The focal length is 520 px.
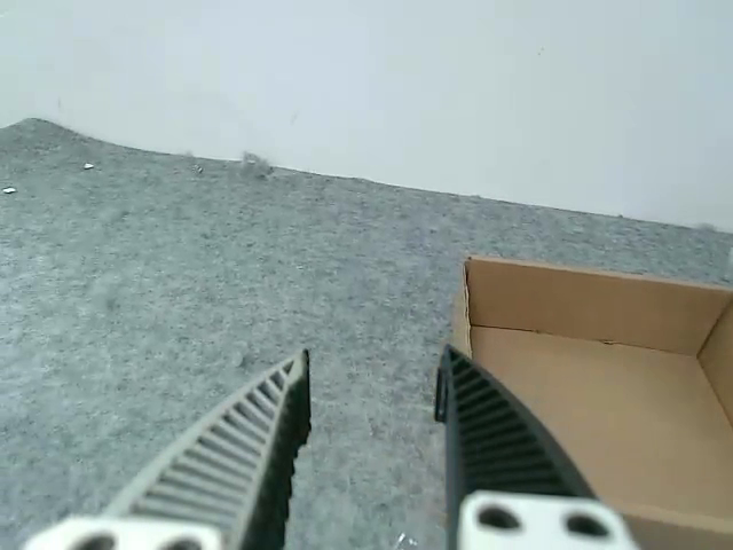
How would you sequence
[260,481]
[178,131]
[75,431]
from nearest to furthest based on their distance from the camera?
[260,481] → [75,431] → [178,131]

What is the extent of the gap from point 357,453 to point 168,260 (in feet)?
0.750

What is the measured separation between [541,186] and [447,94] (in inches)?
5.12

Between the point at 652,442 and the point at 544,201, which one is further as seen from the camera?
the point at 544,201

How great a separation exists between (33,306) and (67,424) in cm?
11.6

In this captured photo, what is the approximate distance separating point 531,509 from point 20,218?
499 mm

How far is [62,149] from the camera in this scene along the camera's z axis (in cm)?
53.3

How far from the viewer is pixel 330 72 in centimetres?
49.2

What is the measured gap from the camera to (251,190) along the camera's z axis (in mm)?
489

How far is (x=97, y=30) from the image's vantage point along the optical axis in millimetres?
527

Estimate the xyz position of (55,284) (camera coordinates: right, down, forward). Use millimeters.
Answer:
(-225, 2, 376)

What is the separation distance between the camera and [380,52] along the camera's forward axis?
0.469m

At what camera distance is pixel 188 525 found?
0.077 metres

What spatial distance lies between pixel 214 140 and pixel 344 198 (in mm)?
184

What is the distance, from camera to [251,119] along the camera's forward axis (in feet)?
1.782

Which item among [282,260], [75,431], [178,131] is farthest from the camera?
[178,131]

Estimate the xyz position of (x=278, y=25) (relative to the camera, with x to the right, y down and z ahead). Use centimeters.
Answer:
(-8.0, -23.6, 47.9)

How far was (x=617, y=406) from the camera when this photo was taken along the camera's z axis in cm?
32.1

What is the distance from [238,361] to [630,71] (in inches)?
15.27

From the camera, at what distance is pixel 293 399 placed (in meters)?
0.120

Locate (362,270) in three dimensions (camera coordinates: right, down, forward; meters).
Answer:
(-0.003, -0.008, 0.405)

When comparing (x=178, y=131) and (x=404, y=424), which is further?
(x=178, y=131)

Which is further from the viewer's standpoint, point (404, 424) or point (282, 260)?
point (282, 260)
